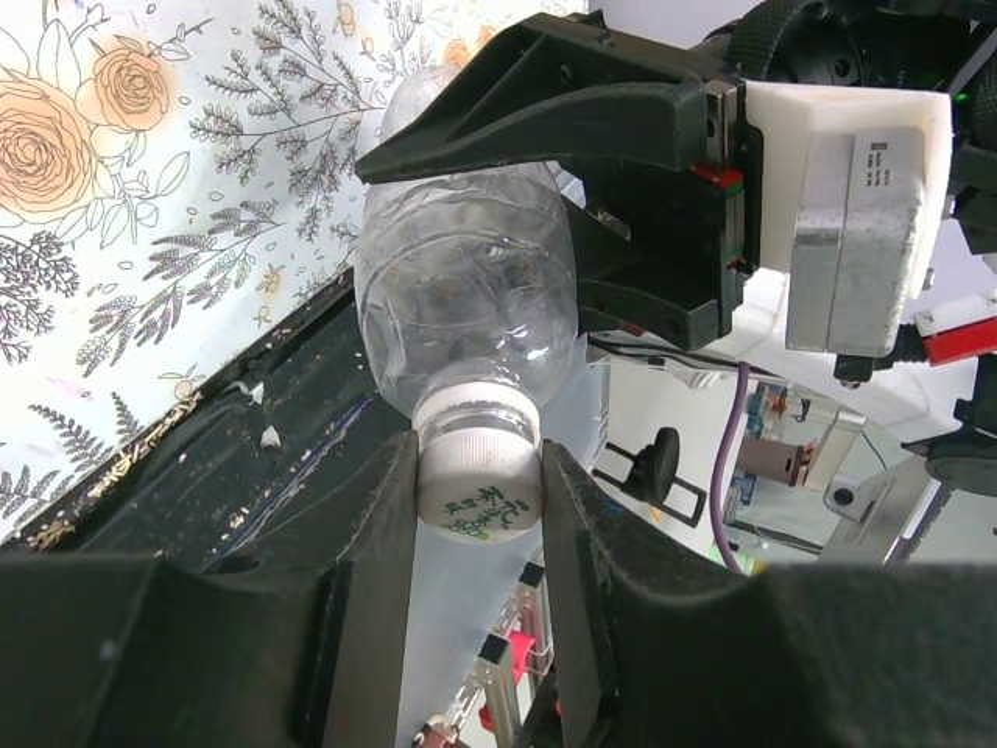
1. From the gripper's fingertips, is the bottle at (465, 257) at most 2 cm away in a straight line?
no
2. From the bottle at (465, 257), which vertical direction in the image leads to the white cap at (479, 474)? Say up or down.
down
